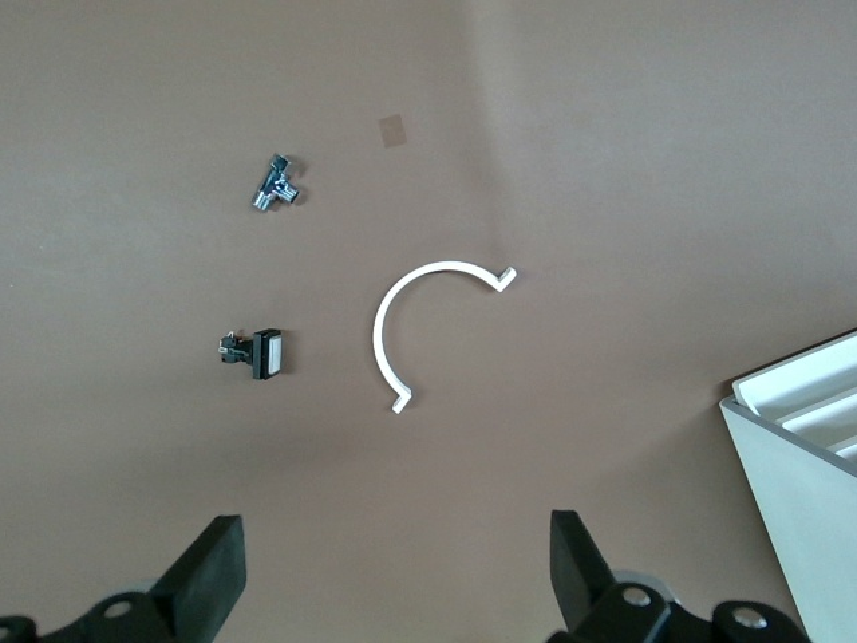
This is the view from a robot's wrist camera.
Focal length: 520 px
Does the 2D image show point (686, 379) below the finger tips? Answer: No.
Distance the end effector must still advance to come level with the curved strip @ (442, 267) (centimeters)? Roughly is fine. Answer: 40 cm.
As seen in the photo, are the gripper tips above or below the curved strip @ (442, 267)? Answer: Below.
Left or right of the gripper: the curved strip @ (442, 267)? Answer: Right.
